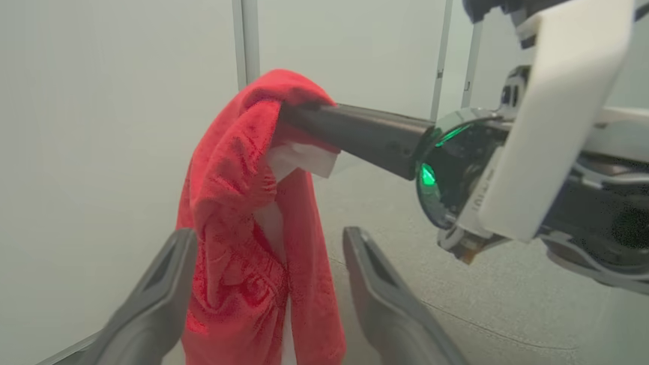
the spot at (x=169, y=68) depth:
68.4 cm
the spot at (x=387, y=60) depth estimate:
128.5 cm
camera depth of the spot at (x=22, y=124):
50.5 cm
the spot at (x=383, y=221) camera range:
57.0 cm
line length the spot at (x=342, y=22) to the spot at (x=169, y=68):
55.4 cm
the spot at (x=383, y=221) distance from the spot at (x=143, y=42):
52.2 cm
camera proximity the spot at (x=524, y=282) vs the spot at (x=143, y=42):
The spot at (x=524, y=282)
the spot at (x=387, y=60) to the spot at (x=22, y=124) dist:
107.8 cm
